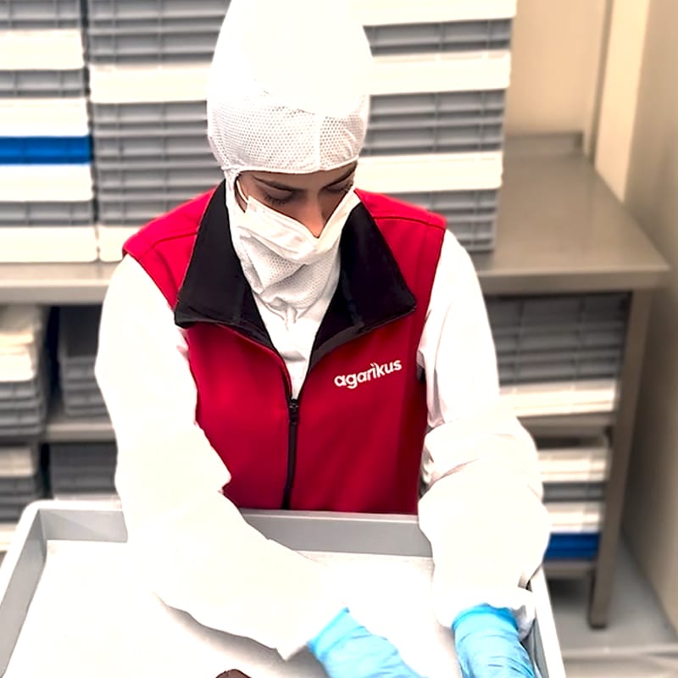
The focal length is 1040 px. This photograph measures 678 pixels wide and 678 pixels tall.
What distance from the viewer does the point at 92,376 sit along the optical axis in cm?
189

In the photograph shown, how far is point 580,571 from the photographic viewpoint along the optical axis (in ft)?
6.95

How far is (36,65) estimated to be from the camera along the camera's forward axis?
1.63m

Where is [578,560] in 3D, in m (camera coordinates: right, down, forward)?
(0.49, 0.45, 2.12)

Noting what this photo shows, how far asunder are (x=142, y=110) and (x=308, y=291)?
0.65 metres

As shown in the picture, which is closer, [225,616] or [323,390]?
[225,616]

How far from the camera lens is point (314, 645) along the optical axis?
3.26ft

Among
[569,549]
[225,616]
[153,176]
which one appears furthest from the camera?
[569,549]

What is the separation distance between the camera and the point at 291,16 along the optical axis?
3.42ft

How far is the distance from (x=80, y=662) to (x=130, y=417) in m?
0.26

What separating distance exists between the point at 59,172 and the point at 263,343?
0.73 m

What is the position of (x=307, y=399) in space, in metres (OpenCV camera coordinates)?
(-0.04, 0.07, 1.22)

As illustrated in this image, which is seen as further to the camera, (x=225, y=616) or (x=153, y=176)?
(x=153, y=176)

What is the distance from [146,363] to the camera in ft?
3.77

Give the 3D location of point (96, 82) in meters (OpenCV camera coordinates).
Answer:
(-0.38, -0.41, 1.65)

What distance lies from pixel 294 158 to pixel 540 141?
4.22 feet

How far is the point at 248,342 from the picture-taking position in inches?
46.7

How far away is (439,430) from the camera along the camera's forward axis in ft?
3.87

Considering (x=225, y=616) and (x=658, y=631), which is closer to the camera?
(x=225, y=616)

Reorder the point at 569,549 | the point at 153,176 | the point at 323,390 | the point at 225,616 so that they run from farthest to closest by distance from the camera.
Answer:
the point at 569,549
the point at 153,176
the point at 323,390
the point at 225,616

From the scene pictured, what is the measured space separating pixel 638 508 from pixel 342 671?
1.50 metres

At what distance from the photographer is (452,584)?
1.05 metres

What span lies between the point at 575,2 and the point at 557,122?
0.25 metres
